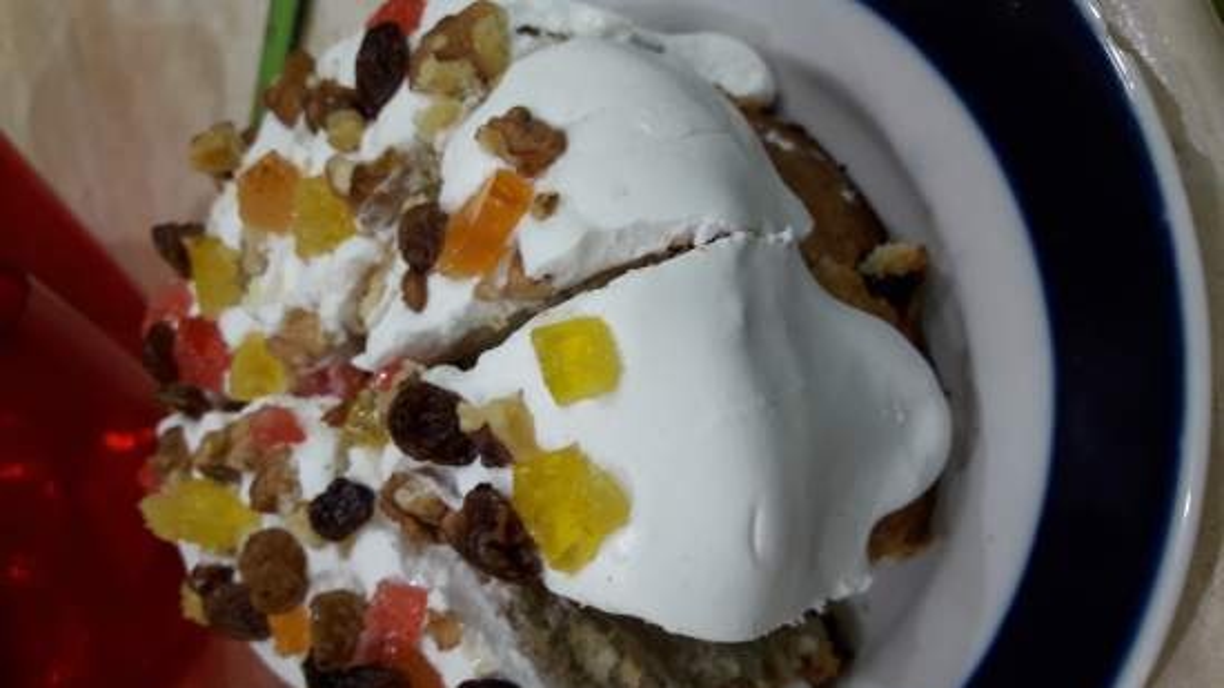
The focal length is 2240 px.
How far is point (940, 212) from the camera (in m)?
0.323
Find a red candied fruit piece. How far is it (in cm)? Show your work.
Location: (392, 622)
Edges: (374, 662), (410, 586)
Span in pixels = √((410 − 374)² + (662 − 586)²) = 84 px
True span ≈ 1.2 cm
Distance = focal length × true span / span in pixels = 2240 × 1.2 / 84 = 32.0 cm
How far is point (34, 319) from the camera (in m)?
0.400
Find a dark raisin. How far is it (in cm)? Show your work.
Location: (492, 537)
Edges: (464, 497), (532, 577)
Span in pixels = √((532 − 464)² + (577 − 497)²) = 105 px
True span ≈ 1.4 cm
Distance = focal length × true span / span in pixels = 2240 × 1.4 / 105 = 29.9 cm
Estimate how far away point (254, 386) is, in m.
0.352
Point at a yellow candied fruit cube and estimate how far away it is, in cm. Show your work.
Location: (568, 506)
Edges: (535, 457), (597, 553)
Span in pixels = √((597 − 535)² + (553 − 457)²) = 114 px
True span ≈ 1.5 cm
Distance = focal length × true span / span in pixels = 2240 × 1.5 / 114 = 29.5 cm
